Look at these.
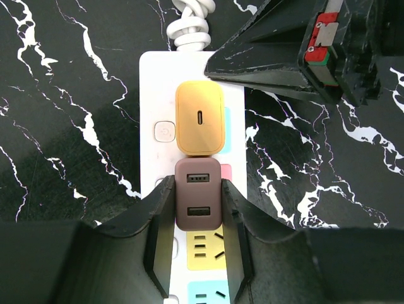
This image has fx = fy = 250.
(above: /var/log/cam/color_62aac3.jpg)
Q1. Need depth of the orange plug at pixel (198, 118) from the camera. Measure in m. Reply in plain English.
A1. The orange plug at pixel (198, 118) sits about 0.140 metres away.

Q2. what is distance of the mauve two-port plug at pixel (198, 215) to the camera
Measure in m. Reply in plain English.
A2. Around 0.134 metres.

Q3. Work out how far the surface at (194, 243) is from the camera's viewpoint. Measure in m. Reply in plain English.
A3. Maybe 0.175 metres.

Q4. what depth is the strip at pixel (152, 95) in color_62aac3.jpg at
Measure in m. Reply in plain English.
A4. Its depth is about 0.181 metres.

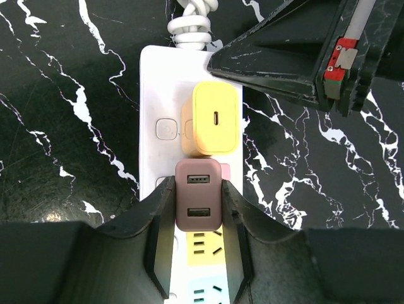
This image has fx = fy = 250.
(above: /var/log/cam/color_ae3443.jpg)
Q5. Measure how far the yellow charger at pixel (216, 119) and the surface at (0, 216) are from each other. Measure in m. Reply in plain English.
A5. They're about 0.176 metres apart.

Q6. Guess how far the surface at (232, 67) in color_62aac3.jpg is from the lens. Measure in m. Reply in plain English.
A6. The surface at (232, 67) in color_62aac3.jpg sits about 0.157 metres away.

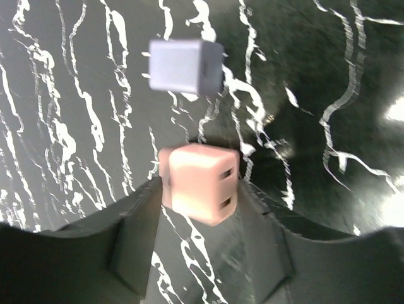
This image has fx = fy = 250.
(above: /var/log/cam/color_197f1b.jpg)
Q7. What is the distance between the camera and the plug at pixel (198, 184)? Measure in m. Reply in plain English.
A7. I'd say 0.136 metres.

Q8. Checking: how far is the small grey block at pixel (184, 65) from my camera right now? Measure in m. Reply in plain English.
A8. Depth: 0.128 metres.

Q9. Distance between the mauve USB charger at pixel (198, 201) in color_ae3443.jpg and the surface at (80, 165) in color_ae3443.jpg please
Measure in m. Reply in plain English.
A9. It comes to 0.114 metres.

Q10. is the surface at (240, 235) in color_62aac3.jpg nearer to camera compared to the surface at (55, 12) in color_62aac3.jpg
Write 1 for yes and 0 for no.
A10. 1

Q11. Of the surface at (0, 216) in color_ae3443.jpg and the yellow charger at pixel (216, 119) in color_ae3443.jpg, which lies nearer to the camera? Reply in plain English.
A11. The yellow charger at pixel (216, 119) in color_ae3443.jpg is closest.

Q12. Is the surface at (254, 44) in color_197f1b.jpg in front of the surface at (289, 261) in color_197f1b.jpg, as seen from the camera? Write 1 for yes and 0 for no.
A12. 0

